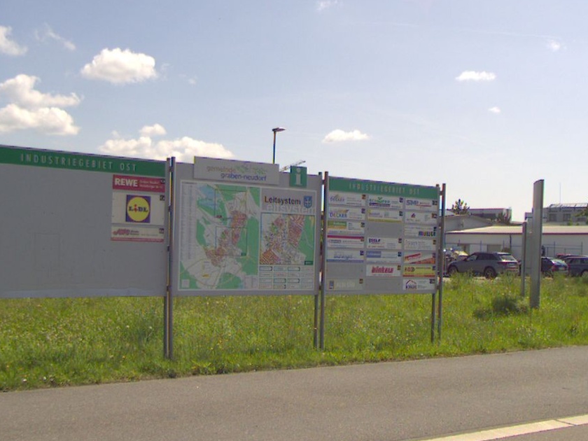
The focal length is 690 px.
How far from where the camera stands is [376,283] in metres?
11.6

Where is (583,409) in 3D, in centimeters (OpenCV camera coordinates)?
(294, 185, 711)

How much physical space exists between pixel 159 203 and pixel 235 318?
10.1 feet

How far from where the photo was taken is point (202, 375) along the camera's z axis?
8531mm

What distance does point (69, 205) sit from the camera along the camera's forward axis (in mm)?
8741

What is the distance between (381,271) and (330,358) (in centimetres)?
210

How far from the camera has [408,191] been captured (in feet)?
39.2

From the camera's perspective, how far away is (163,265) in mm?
9425

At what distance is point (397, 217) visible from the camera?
1184cm

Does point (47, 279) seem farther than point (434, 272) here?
No

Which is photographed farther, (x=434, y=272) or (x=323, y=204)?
(x=434, y=272)

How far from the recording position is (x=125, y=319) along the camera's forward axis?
35.4 ft

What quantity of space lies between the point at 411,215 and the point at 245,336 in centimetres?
365

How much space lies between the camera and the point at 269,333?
10.8m

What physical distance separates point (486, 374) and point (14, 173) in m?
6.52

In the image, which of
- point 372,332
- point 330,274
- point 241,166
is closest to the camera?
point 241,166

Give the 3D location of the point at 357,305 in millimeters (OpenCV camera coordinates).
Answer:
(1249, 1645, 13858)

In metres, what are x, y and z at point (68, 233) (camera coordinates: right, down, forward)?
(-2.91, 0.16, 8.75)

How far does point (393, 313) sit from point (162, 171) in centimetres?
612

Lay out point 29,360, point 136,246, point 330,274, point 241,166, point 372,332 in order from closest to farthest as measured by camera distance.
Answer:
point 29,360, point 136,246, point 241,166, point 330,274, point 372,332

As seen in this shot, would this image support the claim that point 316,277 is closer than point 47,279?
No

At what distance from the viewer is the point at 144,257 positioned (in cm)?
932

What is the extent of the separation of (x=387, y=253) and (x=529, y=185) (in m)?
6.46
